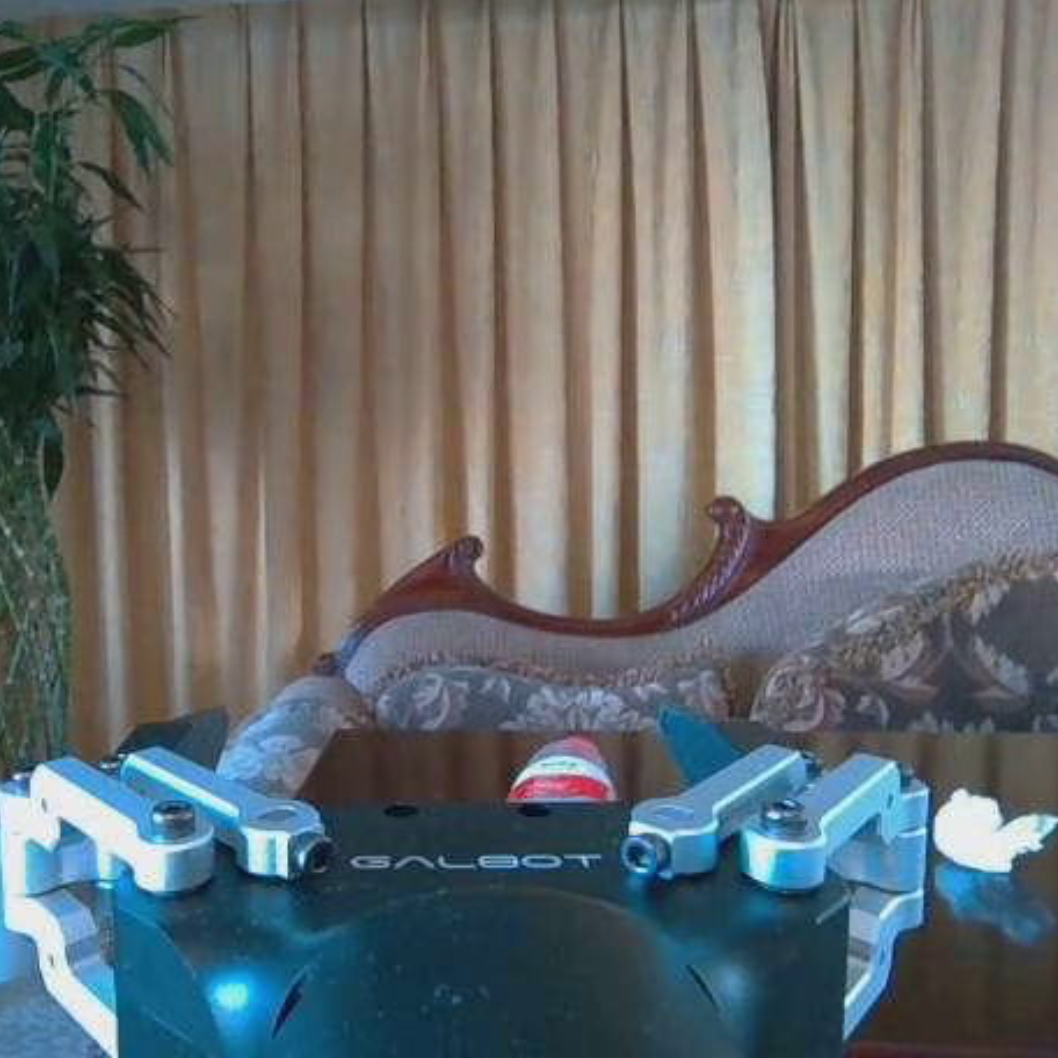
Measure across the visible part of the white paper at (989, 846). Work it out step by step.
Real size ≈ 3.8 cm
Opposite edges: (983, 871), (1000, 810)
Size in the image = √((1000 − 983)² + (871 − 810)²) = 63 px
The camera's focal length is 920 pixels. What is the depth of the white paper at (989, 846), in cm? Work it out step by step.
Distance from the camera = focal length × real size ÷ size in the image = 920 × 3.8 ÷ 63 = 55.5 cm
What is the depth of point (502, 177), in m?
2.516
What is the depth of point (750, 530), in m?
1.997
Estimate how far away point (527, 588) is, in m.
2.550
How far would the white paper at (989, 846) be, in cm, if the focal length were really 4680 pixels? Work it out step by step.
Distance from the camera = focal length × real size ÷ size in the image = 4680 × 3.8 ÷ 63 = 282.3 cm
